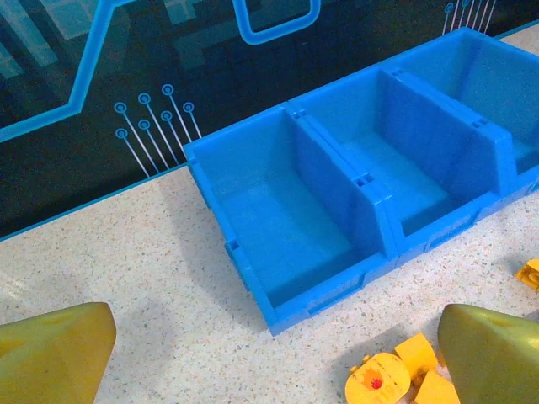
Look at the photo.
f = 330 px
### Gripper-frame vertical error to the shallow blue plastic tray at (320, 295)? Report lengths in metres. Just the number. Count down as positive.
+0.159

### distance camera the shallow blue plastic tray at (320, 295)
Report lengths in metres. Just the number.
0.327

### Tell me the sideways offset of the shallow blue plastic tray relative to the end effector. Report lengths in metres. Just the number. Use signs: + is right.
+0.046

